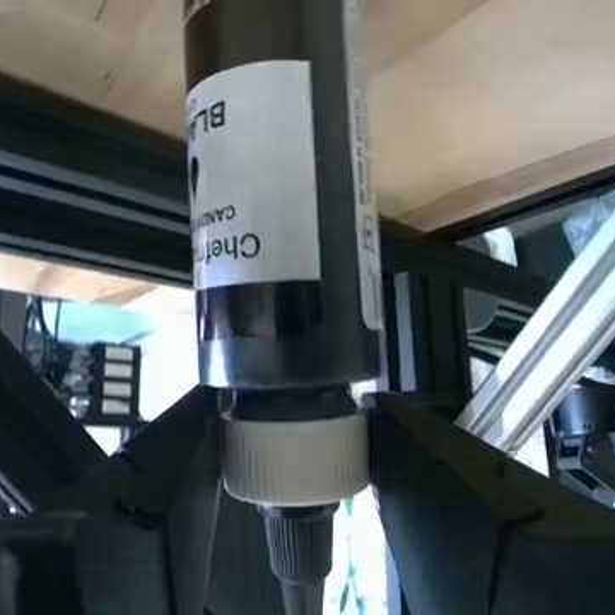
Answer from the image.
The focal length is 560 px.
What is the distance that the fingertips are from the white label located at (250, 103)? 2.3 in.
